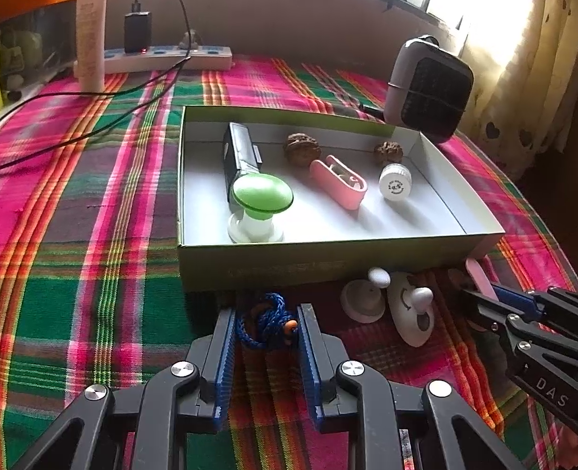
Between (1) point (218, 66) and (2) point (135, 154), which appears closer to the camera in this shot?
(2) point (135, 154)

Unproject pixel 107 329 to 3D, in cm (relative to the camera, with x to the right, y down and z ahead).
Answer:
(-8.6, 4.5, 11.4)

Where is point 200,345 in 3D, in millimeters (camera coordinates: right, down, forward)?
(-29, 37, 89)

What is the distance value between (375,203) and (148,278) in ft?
0.573

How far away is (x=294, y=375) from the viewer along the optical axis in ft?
0.406

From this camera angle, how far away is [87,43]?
0.219 metres

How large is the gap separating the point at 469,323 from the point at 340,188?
0.441ft

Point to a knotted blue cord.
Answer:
(264, 330)

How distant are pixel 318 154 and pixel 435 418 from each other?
0.667 feet

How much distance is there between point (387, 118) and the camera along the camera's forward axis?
350 mm

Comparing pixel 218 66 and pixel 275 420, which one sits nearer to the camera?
pixel 275 420

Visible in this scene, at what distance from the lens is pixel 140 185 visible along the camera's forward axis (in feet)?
0.591

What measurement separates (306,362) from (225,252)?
2.24 inches

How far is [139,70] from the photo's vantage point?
340mm

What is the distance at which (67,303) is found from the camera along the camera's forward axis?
0.375 ft

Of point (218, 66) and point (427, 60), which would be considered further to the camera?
point (218, 66)

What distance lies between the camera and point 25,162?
17.0 centimetres

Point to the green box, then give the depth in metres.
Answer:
(313,270), 0.148 metres

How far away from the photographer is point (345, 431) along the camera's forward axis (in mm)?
65
